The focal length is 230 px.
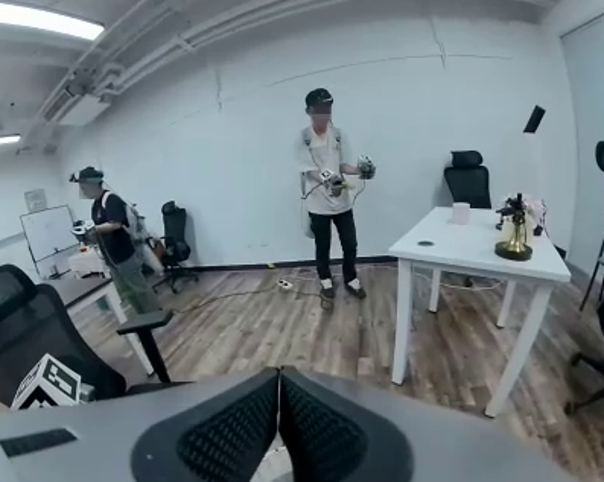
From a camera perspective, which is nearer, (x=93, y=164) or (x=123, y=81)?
(x=123, y=81)

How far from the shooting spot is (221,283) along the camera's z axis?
270.4cm

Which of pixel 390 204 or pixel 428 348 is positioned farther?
pixel 390 204

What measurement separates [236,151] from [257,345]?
2.172 meters

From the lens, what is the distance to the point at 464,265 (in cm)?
66.5

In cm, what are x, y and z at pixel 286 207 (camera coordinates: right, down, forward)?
(-17.6, -39.4, 267.6)

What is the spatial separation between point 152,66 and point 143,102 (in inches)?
29.85

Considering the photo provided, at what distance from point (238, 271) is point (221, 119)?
195.9 centimetres

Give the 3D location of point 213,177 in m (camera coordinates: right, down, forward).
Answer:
(-1.103, -0.821, 2.740)

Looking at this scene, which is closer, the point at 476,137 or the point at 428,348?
the point at 428,348

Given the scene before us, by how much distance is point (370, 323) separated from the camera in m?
1.598

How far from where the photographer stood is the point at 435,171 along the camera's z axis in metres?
2.177

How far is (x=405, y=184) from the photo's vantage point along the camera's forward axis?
2301 mm

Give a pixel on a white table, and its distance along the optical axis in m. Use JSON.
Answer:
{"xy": [484, 245], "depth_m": 0.738}

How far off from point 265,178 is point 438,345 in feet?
7.639

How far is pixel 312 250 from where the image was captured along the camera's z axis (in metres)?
2.758

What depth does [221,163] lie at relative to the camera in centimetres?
267.6

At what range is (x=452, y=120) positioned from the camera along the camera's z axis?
1.987 m
